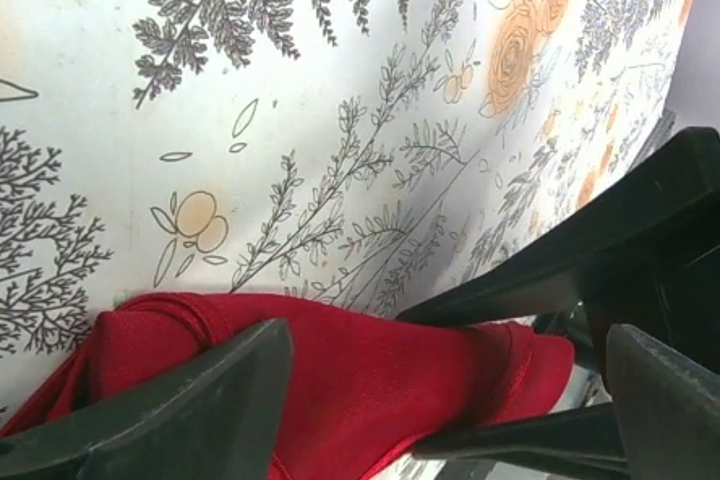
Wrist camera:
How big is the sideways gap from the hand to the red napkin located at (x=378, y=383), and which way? 0.7 inches left
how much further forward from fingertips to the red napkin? about 0.2 inches
